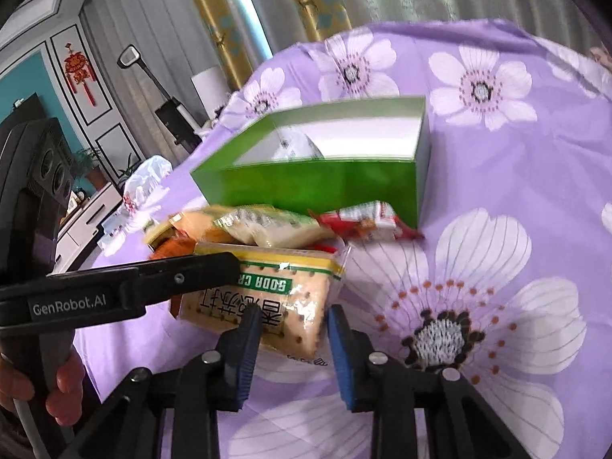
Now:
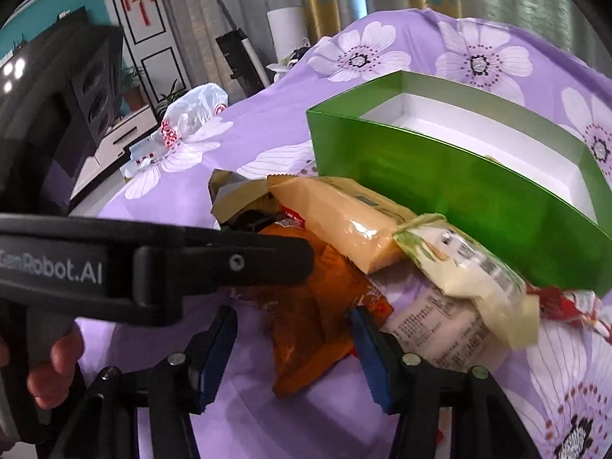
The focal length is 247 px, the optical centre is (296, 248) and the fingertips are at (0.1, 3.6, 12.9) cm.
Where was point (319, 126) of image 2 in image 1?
[204, 181]
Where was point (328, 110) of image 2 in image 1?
[209, 166]
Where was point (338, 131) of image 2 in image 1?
[220, 180]
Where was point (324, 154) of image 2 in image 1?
[214, 199]
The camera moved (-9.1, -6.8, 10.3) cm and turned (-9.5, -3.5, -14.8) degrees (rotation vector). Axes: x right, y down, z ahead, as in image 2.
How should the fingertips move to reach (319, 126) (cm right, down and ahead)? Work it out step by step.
Same point in image 1: (204, 181)
Lens distortion: too large to triangulate
Estimated depth ≈ 16.9 cm
Right of the camera ≈ 1.7 cm
Down from the camera ≈ -9.2 cm
Offset = (right, down, depth) − fingertips = (1.7, -9.2, 16.9) − (0.1, 3.6, 12.9) = (1.6, -12.8, 4.0) cm
Between the fingers? no
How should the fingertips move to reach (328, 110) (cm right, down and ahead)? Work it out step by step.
Same point in image 1: (209, 166)
Lens distortion: too large to triangulate
Estimated depth ≈ 18.2 cm
Right of the camera ≈ 2.6 cm
Down from the camera ≈ -11.5 cm
Offset = (right, down, depth) − fingertips = (2.6, -11.5, 18.2) − (0.1, 3.6, 12.9) = (2.5, -15.1, 5.3) cm
Between the fingers? no
